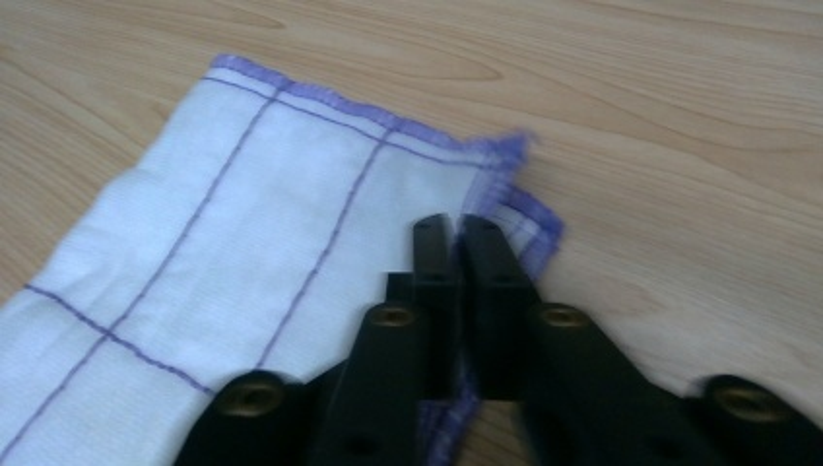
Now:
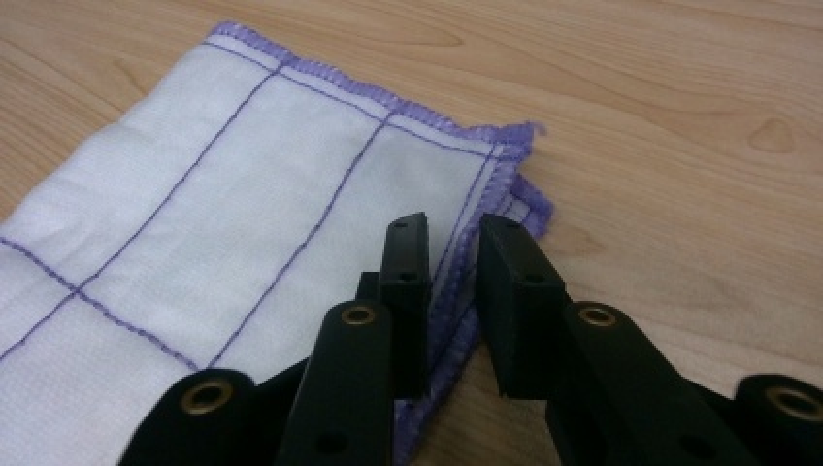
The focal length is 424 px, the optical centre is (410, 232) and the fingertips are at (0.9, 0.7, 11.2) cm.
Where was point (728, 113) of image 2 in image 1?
[799, 150]
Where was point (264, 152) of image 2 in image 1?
[270, 181]
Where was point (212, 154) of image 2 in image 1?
[221, 188]
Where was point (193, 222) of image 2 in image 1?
[209, 257]
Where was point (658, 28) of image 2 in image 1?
[712, 53]
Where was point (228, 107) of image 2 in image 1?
[230, 140]
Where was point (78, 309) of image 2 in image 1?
[111, 351]
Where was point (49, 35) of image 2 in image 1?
[92, 81]
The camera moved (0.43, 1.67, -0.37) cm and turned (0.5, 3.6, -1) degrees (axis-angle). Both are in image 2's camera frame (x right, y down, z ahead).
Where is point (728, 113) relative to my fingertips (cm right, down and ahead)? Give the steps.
Same point in image 1: (799, 150)
Lens distortion: small
Corrected for the turn = (799, 150) rotated by (-0.5, -3.6, 1) degrees = (753, 164)
Disparity in y = 164 - 113 = 51 px
Pixels from centre = 164 - 232 = -68 px
Depth = (focal length * move down - pixels from centre * move ahead) / disparity = (424 * 1.67 - (-68) * (-0.37)) / 51 = (708.08 - 25.16) / 51 = 682.92 / 51 = 13.4 cm
Right of the camera ~ 10.2 cm
Down from the camera ~ -3.8 cm
Offset = (right, down, depth) - fingertips = (10.2, -3.8, 13.4) - (0.9, 0.7, 11.2) = (9.3, -4.5, 2.2) cm
Between the fingers? no
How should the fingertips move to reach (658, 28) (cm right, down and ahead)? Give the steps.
Same point in image 1: (712, 53)
Lens distortion: small
Corrected for the turn = (712, 53) rotated by (-0.5, -3.6, 1) degrees = (675, 69)
Disparity in y = 69 - 28 = 41 px
Pixels from centre = 69 - 232 = -163 px
Depth = (focal length * move down - pixels from centre * move ahead) / disparity = (424 * 1.67 - (-163) * (-0.37)) / 41 = (708.08 - 60.31) / 41 = 647.77 / 41 = 15.8 cm
Right of the camera ~ 9.4 cm
Down from the camera ~ -7.7 cm
Offset = (right, down, depth) - fingertips = (9.4, -7.7, 15.8) - (0.9, 0.7, 11.2) = (8.5, -8.4, 4.6) cm
Between the fingers? no
